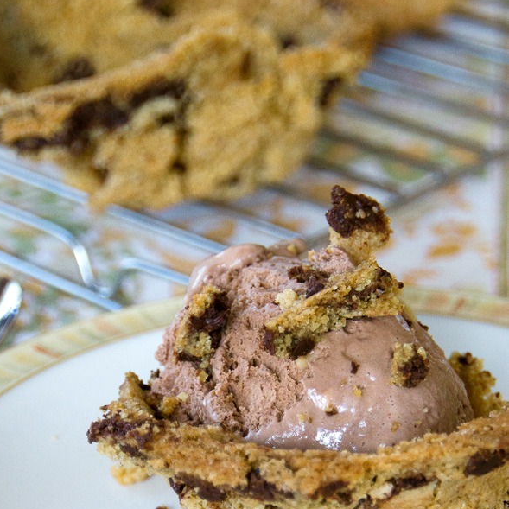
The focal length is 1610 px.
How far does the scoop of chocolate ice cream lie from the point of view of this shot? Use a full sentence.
From where the picture was taken, the scoop of chocolate ice cream is about 31.0 cm away.
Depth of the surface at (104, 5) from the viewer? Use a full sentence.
The distance between the lens and the surface at (104, 5) is 45.1 cm.
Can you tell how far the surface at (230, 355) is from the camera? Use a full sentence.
The surface at (230, 355) lies at roughly 32.0 cm from the camera.
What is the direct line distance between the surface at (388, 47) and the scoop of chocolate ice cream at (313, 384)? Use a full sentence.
Between the surface at (388, 47) and the scoop of chocolate ice cream at (313, 384), the distance is 26.7 cm.
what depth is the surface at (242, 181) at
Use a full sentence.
As far as I can tell, the surface at (242, 181) is 44.3 cm from the camera.
